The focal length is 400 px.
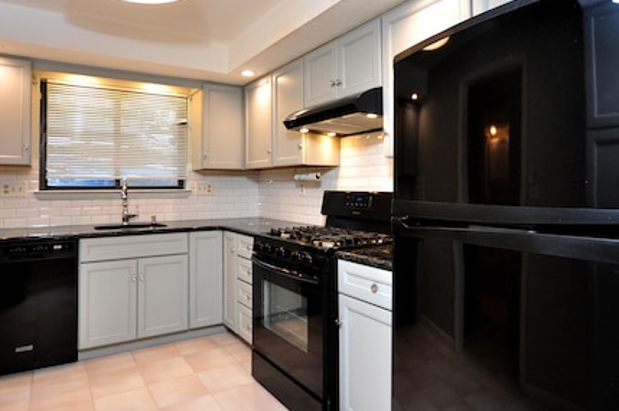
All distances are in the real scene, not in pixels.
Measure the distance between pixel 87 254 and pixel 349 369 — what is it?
2028 millimetres

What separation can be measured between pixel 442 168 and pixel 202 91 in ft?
9.73

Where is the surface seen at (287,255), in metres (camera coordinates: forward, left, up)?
(2.35, 0.13, -0.29)

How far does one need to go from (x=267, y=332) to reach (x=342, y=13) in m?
1.99

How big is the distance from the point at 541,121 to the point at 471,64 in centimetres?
25

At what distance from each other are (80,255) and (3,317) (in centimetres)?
58

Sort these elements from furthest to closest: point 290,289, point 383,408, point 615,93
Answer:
1. point 290,289
2. point 383,408
3. point 615,93

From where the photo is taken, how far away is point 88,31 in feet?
9.04

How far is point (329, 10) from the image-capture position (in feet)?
7.16

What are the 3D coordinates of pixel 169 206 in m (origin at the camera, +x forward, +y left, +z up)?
(3.77, 1.36, -0.01)

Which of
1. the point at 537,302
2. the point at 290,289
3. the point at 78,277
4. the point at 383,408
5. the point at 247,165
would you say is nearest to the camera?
the point at 537,302

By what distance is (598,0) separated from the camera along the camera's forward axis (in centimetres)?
81

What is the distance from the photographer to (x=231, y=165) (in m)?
3.76

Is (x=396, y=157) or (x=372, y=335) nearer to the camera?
(x=396, y=157)

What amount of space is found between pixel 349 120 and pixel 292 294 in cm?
114

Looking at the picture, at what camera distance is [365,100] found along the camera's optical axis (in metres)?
2.24

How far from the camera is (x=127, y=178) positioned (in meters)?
3.57

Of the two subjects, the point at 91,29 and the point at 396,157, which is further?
the point at 91,29

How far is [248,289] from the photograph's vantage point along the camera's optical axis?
304 cm

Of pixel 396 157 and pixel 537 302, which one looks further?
pixel 396 157

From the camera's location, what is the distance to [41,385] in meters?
2.55

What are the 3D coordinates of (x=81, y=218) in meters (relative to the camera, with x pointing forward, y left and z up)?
(3.37, 2.00, -0.11)

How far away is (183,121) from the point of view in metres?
3.83
